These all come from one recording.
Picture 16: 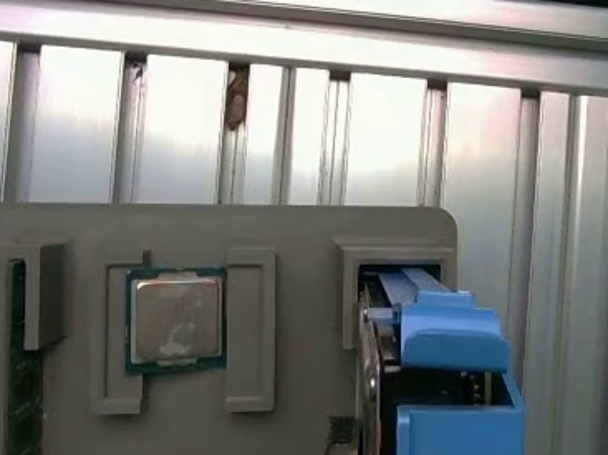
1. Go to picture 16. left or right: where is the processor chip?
left
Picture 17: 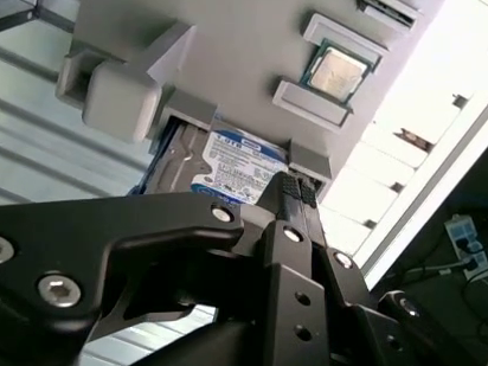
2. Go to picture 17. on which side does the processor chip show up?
right
